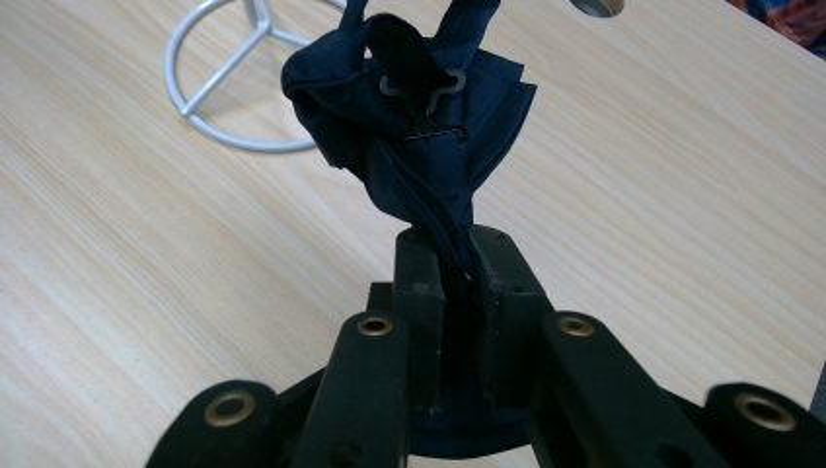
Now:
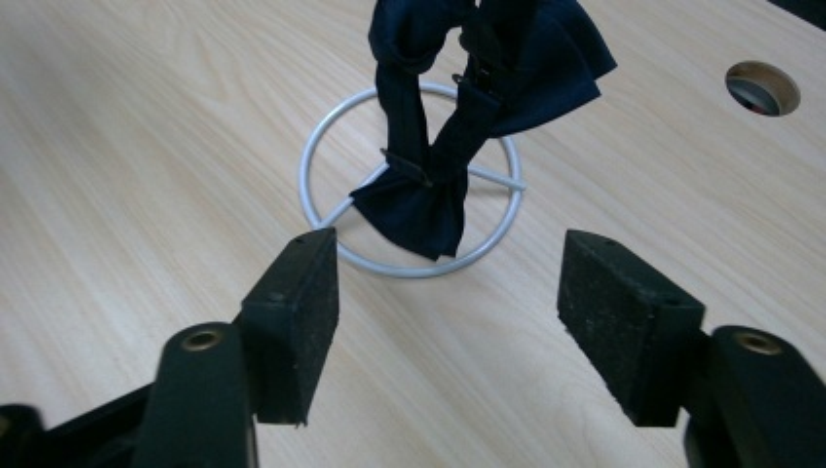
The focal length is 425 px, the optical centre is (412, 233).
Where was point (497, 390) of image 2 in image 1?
[361, 241]
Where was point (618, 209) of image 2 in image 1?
hidden
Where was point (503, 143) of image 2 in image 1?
hidden
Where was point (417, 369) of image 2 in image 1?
[286, 228]
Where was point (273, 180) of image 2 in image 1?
[137, 71]
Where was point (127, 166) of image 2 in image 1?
out of view
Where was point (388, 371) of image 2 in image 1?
[258, 231]
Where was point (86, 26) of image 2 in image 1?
out of view
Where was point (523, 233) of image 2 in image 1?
hidden
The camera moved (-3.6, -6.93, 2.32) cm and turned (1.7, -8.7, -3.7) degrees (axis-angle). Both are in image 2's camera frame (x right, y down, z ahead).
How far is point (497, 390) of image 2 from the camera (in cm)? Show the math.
In image 1: (361, 241)
Lens distortion: small
Without the rotation = (361, 241) rotated by (-1.7, 8.7, 3.7) degrees = (425, 252)
Shift in y = 252 - 390 = -138 px
Pixels from centre = 252 - 233 = 19 px
Depth = (focal length * move down - pixels from centre * move ahead) / shift = (425 * (-6.93) - 19 * 2.32) / (-138) = (-2945.25 - 44.08) / (-138) = -2989.33 / (-138) = 21.7 cm
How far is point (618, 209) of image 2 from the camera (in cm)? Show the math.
In image 1: hidden, so can't triangulate
Estimated depth ~ 25.8 cm
